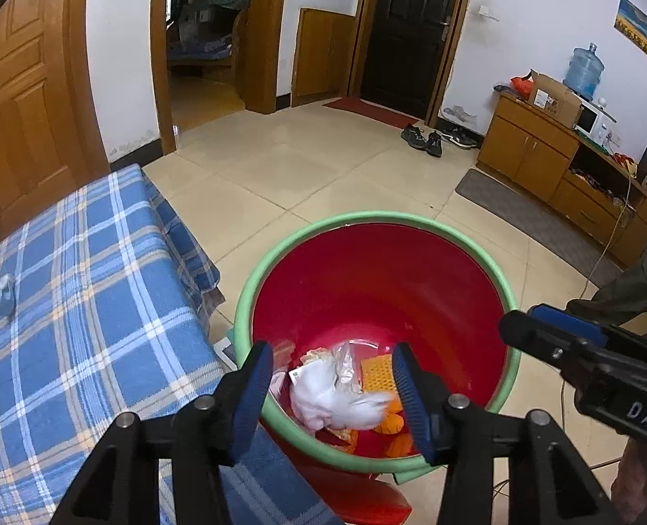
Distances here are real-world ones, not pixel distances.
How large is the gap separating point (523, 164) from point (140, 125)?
227.9cm

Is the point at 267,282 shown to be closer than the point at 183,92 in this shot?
Yes

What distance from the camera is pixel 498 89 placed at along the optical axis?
1445mm

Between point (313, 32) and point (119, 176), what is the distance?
2.246 meters

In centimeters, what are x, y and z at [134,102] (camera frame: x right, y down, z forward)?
(-101.1, -85.7, 108.9)

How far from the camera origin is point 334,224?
0.933 ft

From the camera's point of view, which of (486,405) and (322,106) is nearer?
(486,405)

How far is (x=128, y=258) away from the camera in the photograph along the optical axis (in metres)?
0.203

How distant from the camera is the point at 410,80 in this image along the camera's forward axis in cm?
212.1

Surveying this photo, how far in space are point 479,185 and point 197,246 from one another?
1.608 meters

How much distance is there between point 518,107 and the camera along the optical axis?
4.068ft

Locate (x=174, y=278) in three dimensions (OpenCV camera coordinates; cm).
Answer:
(-11.5, 1.1, 19.8)

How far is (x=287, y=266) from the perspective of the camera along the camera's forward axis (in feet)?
0.881

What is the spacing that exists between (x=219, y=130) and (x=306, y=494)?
80.16 inches

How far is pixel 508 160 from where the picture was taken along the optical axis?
58.13 inches

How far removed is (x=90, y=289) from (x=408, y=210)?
4.077 feet

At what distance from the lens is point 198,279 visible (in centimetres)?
47.6

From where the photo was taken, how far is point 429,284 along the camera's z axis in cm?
32.4

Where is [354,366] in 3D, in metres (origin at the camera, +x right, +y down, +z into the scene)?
(0.046, 0.157, 0.411)

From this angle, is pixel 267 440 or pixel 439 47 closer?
pixel 267 440

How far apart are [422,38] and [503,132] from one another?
1.232 metres

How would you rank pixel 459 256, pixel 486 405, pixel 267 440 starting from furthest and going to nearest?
pixel 459 256, pixel 486 405, pixel 267 440

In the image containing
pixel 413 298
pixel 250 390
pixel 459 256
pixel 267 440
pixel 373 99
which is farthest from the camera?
pixel 373 99
